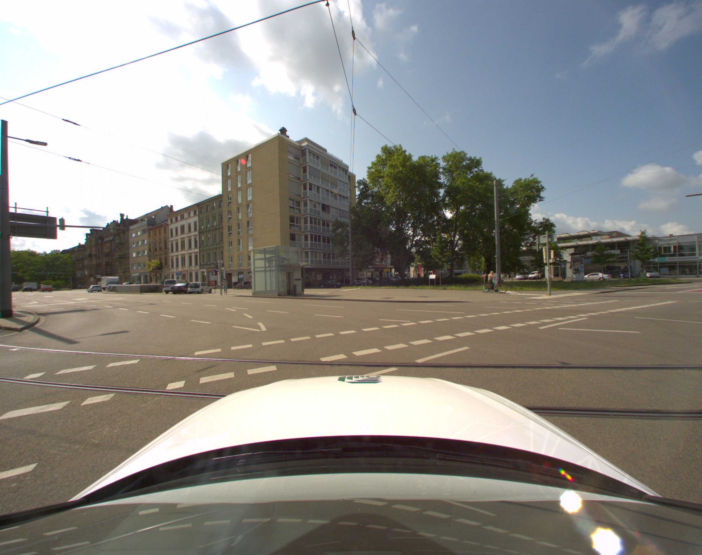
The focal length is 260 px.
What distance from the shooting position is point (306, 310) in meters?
12.2

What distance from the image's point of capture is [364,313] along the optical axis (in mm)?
10465

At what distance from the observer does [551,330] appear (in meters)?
6.56

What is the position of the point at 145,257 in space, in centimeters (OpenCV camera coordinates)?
(-5607, -498, 7004)

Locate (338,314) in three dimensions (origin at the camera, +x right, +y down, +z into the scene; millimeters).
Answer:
(-692, 1516, 10481)

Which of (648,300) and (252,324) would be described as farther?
(648,300)

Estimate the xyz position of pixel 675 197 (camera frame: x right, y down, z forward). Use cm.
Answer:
(2110, -508, 1733)

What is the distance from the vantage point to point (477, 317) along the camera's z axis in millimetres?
8791

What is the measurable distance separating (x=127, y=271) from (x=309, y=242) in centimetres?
7019

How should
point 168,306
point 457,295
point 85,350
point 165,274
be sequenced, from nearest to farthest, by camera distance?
point 85,350 → point 168,306 → point 457,295 → point 165,274

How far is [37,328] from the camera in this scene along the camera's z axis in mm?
9964

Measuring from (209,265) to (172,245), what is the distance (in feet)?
57.9

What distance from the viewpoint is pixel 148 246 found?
68325 millimetres

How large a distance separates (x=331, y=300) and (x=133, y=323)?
33.8 ft

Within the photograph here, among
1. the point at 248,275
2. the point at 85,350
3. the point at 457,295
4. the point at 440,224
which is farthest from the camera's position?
the point at 248,275

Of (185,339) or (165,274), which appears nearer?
(185,339)

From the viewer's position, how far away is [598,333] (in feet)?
20.2

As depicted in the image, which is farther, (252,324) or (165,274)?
(165,274)

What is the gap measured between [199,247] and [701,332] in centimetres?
6251

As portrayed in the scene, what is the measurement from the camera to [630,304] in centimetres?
1133

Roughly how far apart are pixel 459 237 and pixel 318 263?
22.6 meters

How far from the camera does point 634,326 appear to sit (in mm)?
6741

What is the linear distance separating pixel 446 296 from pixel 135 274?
88191 millimetres
